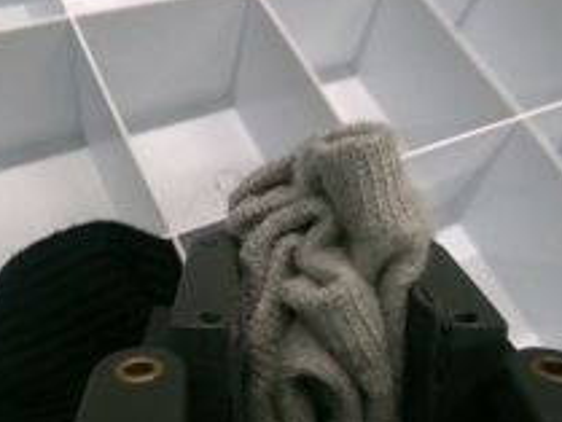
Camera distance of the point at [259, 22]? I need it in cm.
20.1 cm, roughly.
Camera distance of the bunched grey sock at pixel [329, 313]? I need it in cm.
8.3 cm, roughly.
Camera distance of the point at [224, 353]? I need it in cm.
7.5 cm, roughly.
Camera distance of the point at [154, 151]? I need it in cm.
22.2 cm, roughly.
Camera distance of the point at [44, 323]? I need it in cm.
11.6 cm, roughly.
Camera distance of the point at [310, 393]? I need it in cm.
8.9 cm, roughly.
